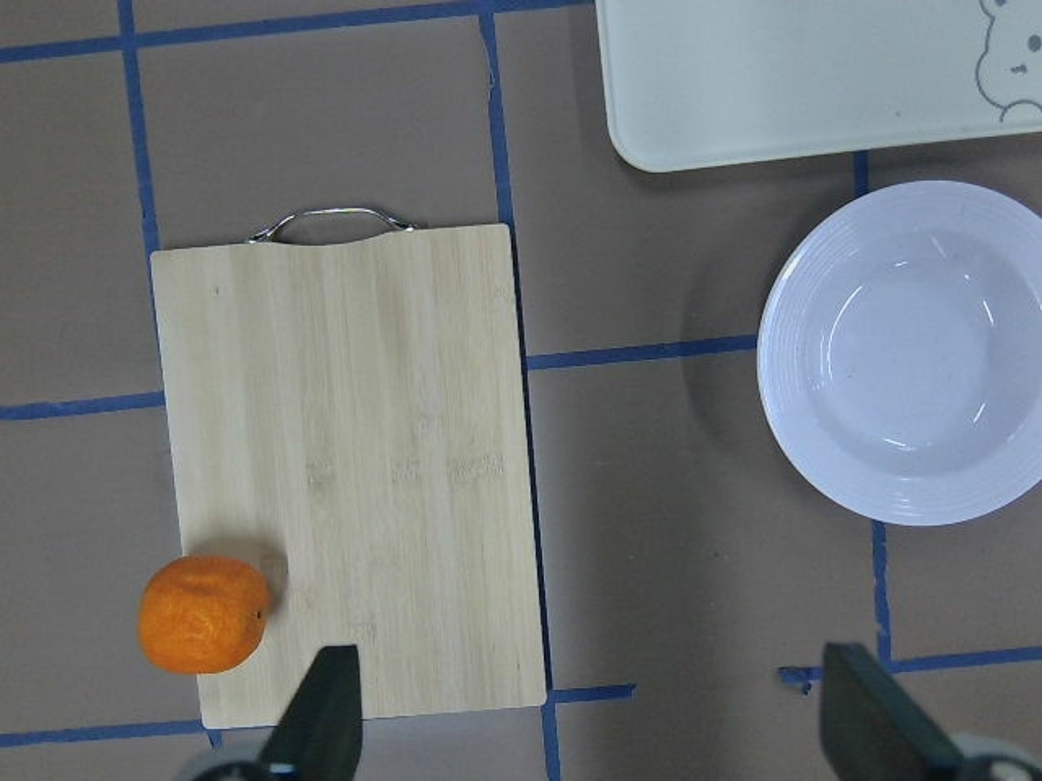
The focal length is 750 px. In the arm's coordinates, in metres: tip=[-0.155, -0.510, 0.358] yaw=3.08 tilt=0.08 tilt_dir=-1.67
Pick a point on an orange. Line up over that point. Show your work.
Orange: pixel (204, 612)
Spot straight below the gripper: (546, 458)
Error right in the picture ≈ -0.210 m
Error up in the picture ≈ -0.081 m
Picture right, in the arm's axes = (cos(yaw), sin(yaw)) = (cos(3.08), sin(3.08)) = (-0.998, 0.062)
Picture up, in the arm's axes = (-sin(yaw), cos(yaw)) = (-0.062, -0.998)
Move = error right × picture right + error up × picture up = -0.210 × (-0.998, 0.062) + (-0.081) × (-0.062, -0.998) = (0.215, 0.068) m
Goal = tip + move = (-0.155, -0.510) + (0.215, 0.068) = (0.060, -0.442) m
Length of the move = √(0.215² + 0.068²) = 0.225 m
Lined up already (within 0.02 m)? 0.225 ≥ 0.02, so no
